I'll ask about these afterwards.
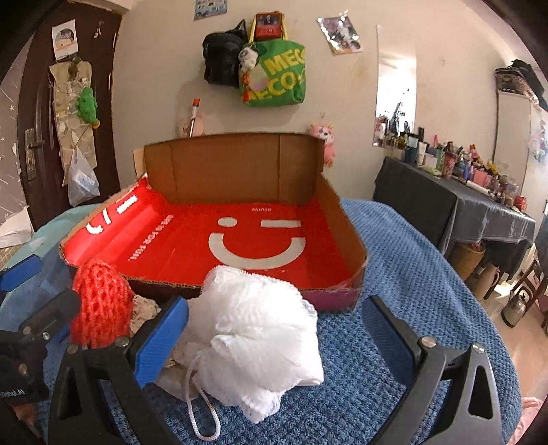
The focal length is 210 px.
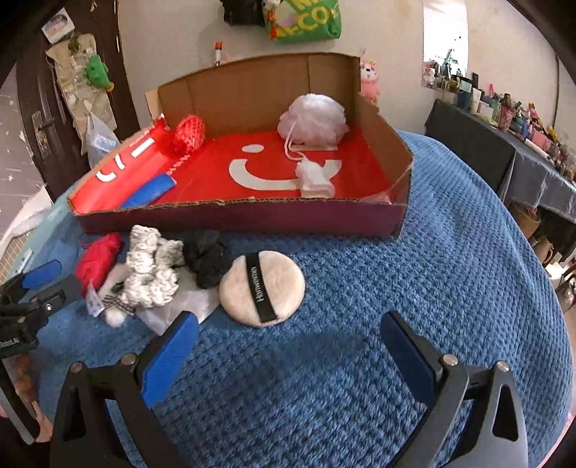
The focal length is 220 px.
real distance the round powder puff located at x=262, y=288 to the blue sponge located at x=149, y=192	19.0 centimeters
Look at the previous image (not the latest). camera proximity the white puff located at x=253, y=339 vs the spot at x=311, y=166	The white puff located at x=253, y=339
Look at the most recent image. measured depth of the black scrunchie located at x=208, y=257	12.8 centimeters
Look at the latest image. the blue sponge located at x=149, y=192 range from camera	21.3 centimeters
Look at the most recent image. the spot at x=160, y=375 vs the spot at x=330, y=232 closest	The spot at x=160, y=375
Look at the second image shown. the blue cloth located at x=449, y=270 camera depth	13.2 centimeters
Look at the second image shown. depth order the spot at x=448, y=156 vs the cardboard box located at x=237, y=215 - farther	The spot at x=448, y=156
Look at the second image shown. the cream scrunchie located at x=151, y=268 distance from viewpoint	13.1 centimeters
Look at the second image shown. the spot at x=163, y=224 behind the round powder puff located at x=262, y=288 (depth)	3.6 centimeters
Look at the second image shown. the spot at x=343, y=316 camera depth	12.2 centimeters
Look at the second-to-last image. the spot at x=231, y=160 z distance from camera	35.6 centimeters
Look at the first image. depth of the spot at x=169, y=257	24.7 centimeters
